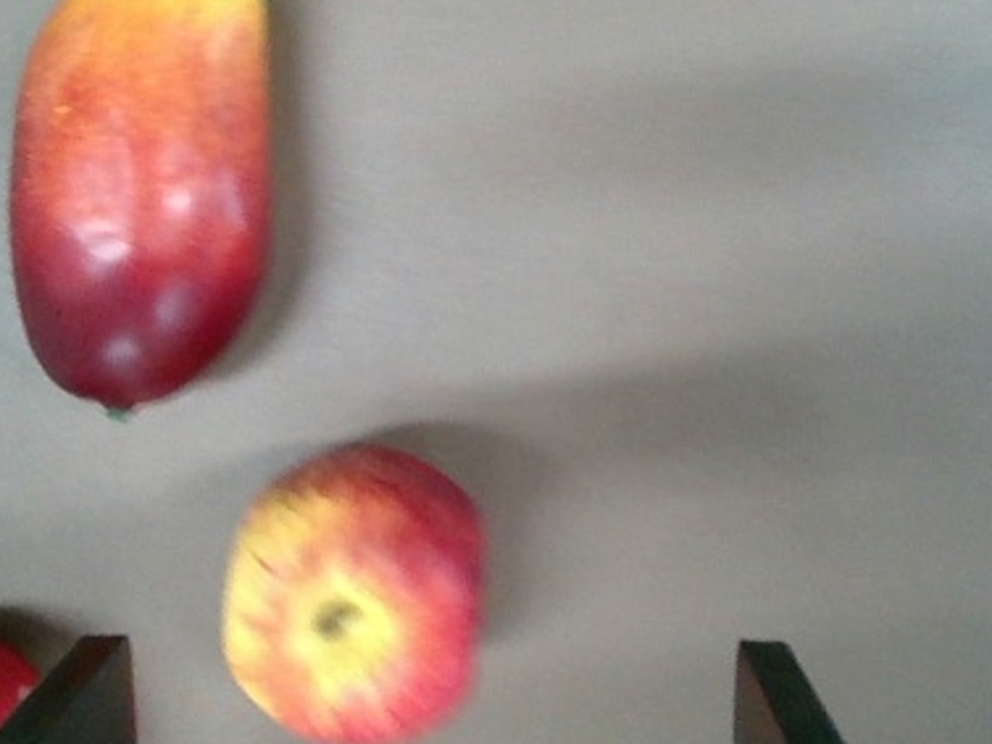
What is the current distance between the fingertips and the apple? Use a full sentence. Measured at the fingertips, my distance to the apple is 7.9 centimeters.
